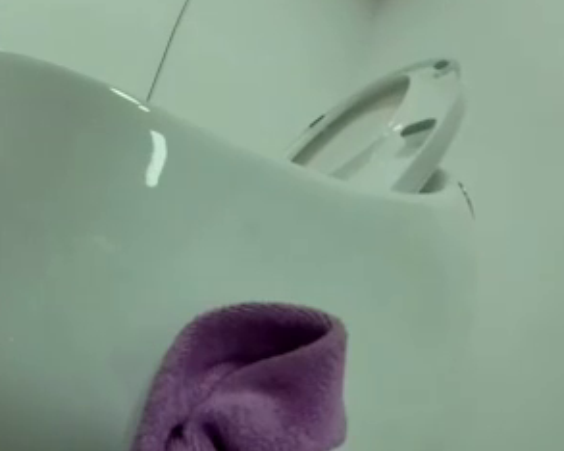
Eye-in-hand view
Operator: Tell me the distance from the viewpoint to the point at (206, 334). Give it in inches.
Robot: 3.6 in.
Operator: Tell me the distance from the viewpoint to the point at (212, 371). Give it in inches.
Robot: 3.4 in.
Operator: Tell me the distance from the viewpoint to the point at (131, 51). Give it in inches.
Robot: 36.1 in.
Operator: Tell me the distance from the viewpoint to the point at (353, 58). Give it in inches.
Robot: 58.3 in.
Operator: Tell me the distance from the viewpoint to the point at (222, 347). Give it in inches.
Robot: 3.6 in.
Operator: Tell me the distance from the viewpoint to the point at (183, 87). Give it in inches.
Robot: 39.4 in.
